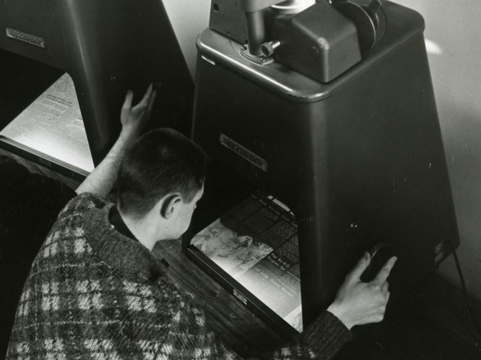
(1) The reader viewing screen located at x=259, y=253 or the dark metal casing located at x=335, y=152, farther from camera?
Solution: The reader viewing screen.
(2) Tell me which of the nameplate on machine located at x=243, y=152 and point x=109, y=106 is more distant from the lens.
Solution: Point x=109, y=106.
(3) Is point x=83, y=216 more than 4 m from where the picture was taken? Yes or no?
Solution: No.
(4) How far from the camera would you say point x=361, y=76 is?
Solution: 2.24 m.
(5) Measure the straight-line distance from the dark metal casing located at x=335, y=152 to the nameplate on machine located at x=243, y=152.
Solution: 0.25 m.
